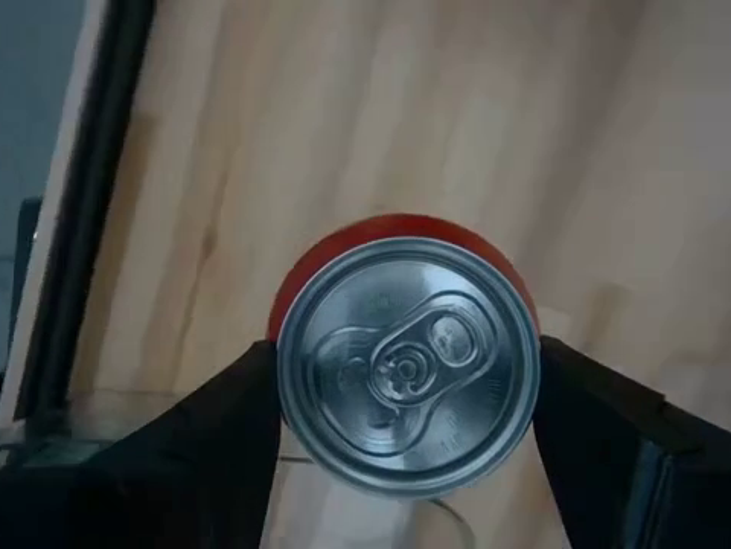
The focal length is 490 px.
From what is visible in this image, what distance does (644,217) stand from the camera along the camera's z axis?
30.1 centimetres

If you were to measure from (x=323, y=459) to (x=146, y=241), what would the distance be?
9.65 inches

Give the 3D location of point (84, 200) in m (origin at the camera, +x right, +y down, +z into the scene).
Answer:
(-0.164, -0.043, 0.280)

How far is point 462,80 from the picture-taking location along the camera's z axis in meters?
0.292

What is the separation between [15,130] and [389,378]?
1359 mm

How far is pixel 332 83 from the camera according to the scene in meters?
0.292

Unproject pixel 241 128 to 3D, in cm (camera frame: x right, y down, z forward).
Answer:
(-7.5, -8.7, 29.4)

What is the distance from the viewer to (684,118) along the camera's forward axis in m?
0.295

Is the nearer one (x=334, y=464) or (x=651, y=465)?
(x=651, y=465)

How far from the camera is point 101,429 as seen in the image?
0.297 m

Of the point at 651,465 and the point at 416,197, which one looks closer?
the point at 651,465

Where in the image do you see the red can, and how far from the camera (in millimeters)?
[407, 374], 97 millimeters

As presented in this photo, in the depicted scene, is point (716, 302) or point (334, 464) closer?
point (334, 464)

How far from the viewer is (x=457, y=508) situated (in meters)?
0.319

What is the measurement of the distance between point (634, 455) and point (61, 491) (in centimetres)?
6.5

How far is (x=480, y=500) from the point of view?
31.8cm

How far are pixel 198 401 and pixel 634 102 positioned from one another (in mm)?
310

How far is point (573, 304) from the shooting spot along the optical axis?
1.004ft
